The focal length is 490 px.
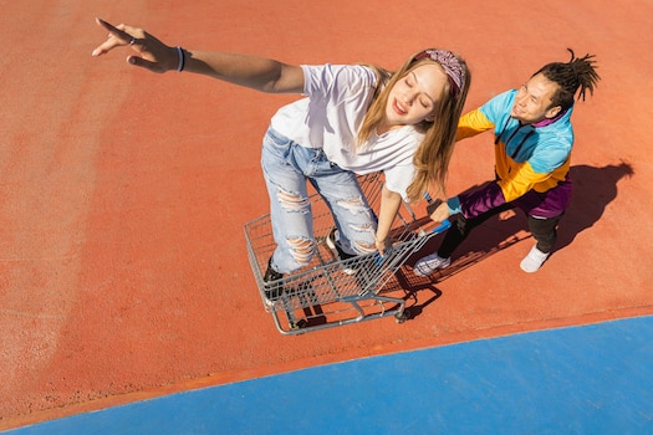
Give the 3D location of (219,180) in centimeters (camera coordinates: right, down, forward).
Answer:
(-99, -34, 459)

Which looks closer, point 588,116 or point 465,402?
point 465,402

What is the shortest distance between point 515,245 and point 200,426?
9.59ft

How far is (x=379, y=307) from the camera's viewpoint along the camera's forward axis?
370cm

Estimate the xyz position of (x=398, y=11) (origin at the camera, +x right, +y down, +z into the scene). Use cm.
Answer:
(111, -314, 743)

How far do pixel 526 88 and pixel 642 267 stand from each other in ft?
7.38

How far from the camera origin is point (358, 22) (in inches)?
278

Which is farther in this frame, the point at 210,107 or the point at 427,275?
the point at 210,107

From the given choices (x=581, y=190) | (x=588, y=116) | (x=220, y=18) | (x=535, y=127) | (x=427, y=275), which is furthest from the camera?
(x=220, y=18)

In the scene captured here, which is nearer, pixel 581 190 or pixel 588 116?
pixel 581 190

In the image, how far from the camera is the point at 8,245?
4.00 metres

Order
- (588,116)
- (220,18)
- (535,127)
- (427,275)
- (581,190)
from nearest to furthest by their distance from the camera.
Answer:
(535,127) → (427,275) → (581,190) → (588,116) → (220,18)

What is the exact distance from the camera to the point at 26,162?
4.69m

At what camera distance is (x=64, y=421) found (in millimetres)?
3071

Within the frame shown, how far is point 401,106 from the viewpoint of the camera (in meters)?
2.21

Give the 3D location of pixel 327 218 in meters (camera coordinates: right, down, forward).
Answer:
(0.01, 0.01, 4.04)

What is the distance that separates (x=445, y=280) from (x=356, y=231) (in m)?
1.29

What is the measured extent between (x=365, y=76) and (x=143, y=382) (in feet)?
7.94

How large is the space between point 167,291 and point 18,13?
210 inches

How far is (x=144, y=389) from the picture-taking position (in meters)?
3.23

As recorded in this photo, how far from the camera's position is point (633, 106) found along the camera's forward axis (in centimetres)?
583

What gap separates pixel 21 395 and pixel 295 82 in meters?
2.70

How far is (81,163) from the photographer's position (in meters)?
4.68
